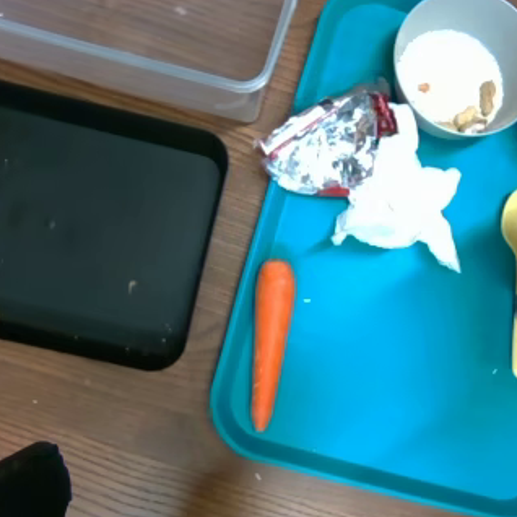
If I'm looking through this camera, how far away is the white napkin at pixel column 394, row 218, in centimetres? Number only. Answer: 41.4
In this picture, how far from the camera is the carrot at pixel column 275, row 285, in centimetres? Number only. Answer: 40.8
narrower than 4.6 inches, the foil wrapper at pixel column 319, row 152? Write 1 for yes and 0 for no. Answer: 1
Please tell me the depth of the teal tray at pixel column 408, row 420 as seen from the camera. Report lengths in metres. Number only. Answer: 0.439
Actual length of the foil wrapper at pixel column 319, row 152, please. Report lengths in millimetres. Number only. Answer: 102
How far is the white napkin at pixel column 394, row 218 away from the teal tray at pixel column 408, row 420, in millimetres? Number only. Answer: 167
